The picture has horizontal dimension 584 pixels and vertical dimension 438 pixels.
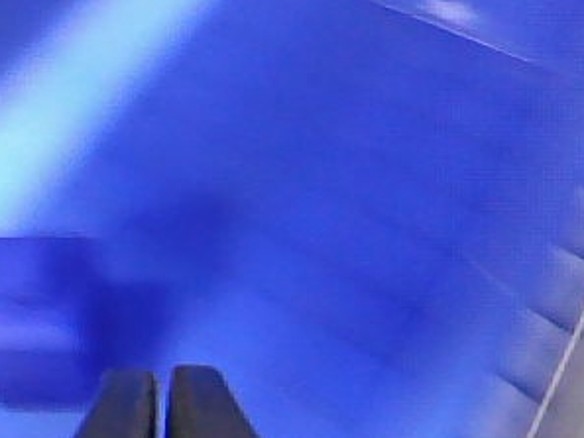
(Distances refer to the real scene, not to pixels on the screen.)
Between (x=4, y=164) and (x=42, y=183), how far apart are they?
24 millimetres

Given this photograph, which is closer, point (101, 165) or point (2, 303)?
point (2, 303)

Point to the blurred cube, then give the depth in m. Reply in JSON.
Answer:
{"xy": [30, 321], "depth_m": 0.353}

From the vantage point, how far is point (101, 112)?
19.74 inches

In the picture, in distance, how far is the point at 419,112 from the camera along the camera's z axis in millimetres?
504

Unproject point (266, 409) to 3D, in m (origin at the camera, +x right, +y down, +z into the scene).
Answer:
(-0.011, 0.080, 0.409)

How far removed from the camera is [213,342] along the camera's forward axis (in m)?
0.43

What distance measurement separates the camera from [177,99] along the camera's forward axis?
508mm

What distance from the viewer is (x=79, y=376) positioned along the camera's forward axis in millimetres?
380

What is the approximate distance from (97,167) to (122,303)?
0.266 feet

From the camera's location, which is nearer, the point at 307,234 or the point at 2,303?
the point at 2,303

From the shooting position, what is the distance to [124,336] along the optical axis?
427 mm

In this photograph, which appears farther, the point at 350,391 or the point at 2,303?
the point at 350,391

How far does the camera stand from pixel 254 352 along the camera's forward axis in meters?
0.42

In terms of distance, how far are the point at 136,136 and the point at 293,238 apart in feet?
0.33

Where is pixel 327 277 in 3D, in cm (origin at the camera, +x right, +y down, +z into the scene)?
(1.6, 2.7, 44.8)

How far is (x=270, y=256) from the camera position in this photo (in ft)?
1.49

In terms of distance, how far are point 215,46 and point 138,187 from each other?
10.3cm
